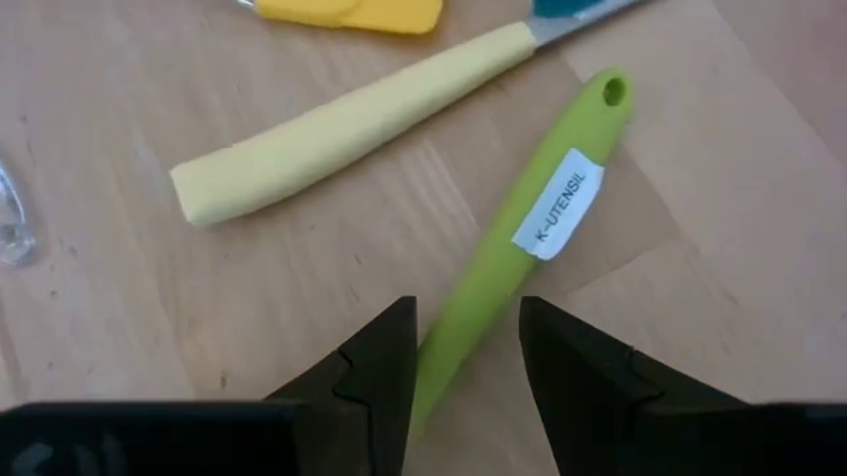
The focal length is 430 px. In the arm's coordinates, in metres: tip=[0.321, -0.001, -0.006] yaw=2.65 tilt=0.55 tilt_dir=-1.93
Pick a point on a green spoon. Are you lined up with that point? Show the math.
Green spoon: pixel (510, 265)
Going straight down, the gripper lands at: (467, 314)
Gap right in the picture ≈ 0.010 m
Gap up in the picture ≈ 0.011 m
Picture right, in the arm's axes = (cos(yaw), sin(yaw)) = (cos(2.65), sin(2.65)) = (-0.882, 0.472)
Picture up, in the arm's axes = (-sin(yaw), cos(yaw)) = (-0.472, -0.882)
Move = gap right × picture right + gap up × picture up = 0.010 × (-0.882, 0.472) + 0.011 × (-0.472, -0.882) = (-0.014, -0.005) m
Goal = tip + move = (0.321, -0.001) + (-0.014, -0.005) = (0.307, -0.006) m
Distance to move = √((-0.014)² + (-0.005)²) = 0.015 m
Lined up (within 0.02 m)? 0.015 < 0.02, so yes
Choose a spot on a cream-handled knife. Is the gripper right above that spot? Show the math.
Cream-handled knife: pixel (347, 128)
Going straight down, the gripper lands at: (467, 314)
Gap right in the picture ≈ -0.031 m
Gap up in the picture ≈ 0.048 m
Picture right, in the arm's axes = (cos(yaw), sin(yaw)) = (cos(2.65), sin(2.65)) = (-0.882, 0.472)
Picture up, in the arm's axes = (-sin(yaw), cos(yaw)) = (-0.472, -0.882)
Move = gap right × picture right + gap up × picture up = -0.031 × (-0.882, 0.472) + 0.048 × (-0.472, -0.882) = (0.005, -0.057) m
Goal = tip + move = (0.321, -0.001) + (0.005, -0.057) = (0.326, -0.058) m
Distance to move = √(0.005² + (-0.057)²) = 0.057 m
Lined up (within 0.02 m)? 0.057 ≥ 0.02, so no
